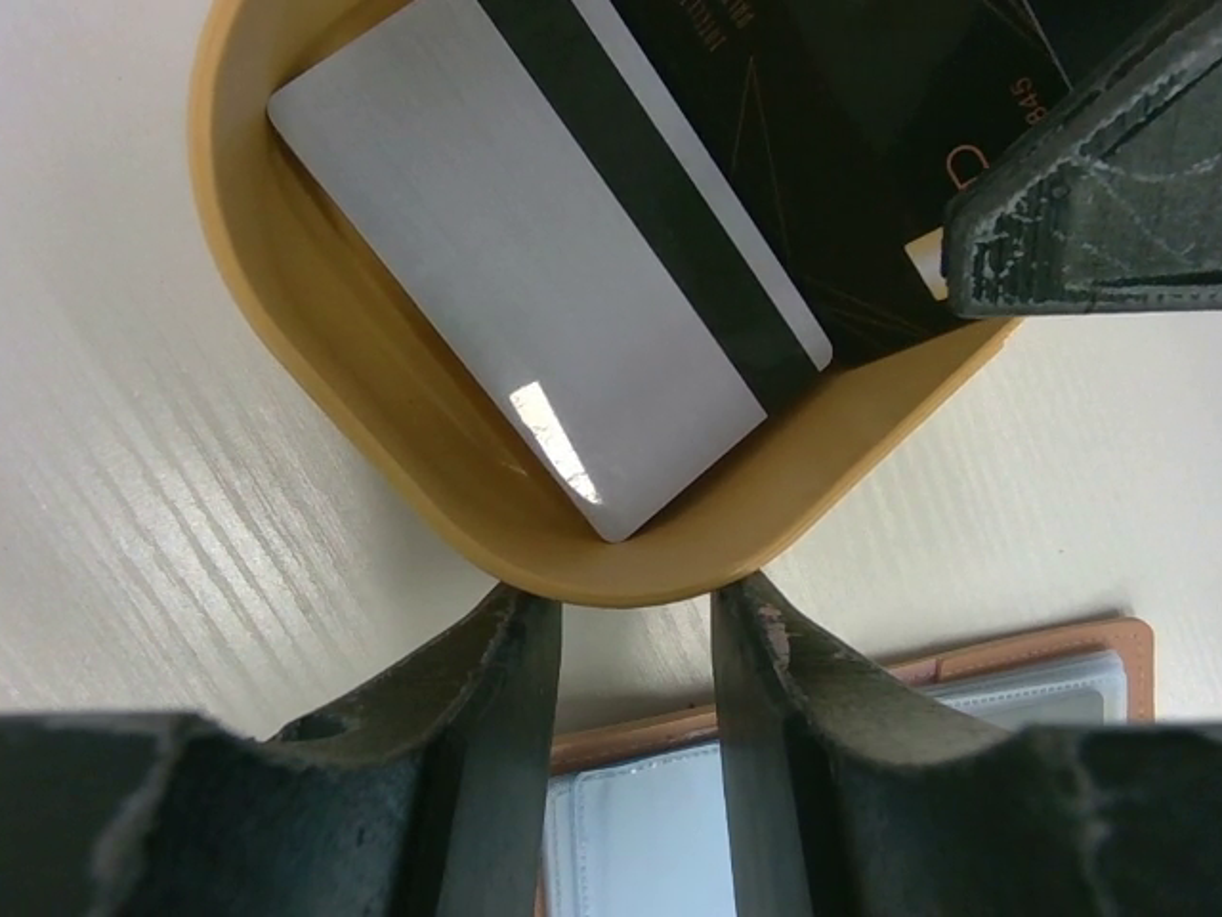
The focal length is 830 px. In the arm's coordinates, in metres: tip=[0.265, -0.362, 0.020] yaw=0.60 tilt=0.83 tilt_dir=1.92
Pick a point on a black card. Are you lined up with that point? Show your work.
Black card: pixel (816, 134)
Where the gripper would land if lowered straight down: (634, 564)
Gap right in the image: about 0.028 m
Gap up in the image: about 0.074 m
Image right, in the arm's axes = (cos(yaw), sin(yaw)) = (cos(0.60), sin(0.60)) = (0.825, 0.565)
Image up, in the arm's axes = (-sin(yaw), cos(yaw)) = (-0.565, 0.825)
Move = gap right * image right + gap up * image up = 0.028 * (0.825, 0.565) + 0.074 * (-0.565, 0.825) = (-0.019, 0.077) m
Goal = tip + move = (0.265, -0.362) + (-0.019, 0.077) = (0.246, -0.285) m
Distance to move = sqrt((-0.019)^2 + 0.077^2) = 0.079 m
Lined up (within 0.02 m)? 0.079 >= 0.02, so no
